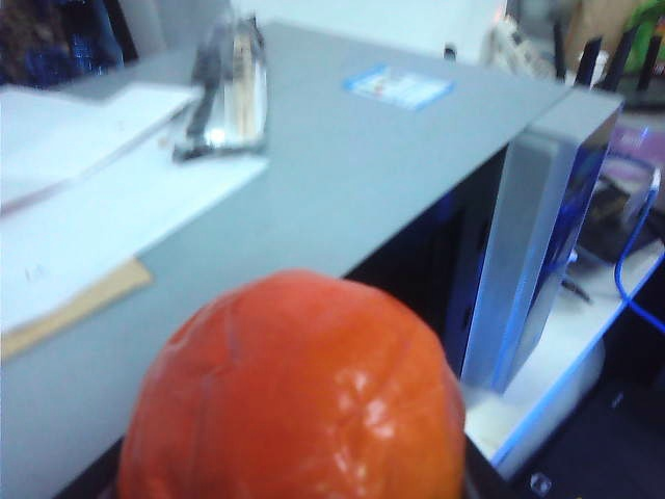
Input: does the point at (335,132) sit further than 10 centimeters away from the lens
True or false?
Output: true
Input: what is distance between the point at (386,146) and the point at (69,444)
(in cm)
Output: 19.4
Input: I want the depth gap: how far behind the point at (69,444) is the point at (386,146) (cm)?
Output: 12.6
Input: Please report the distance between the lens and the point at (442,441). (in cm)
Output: 8.4
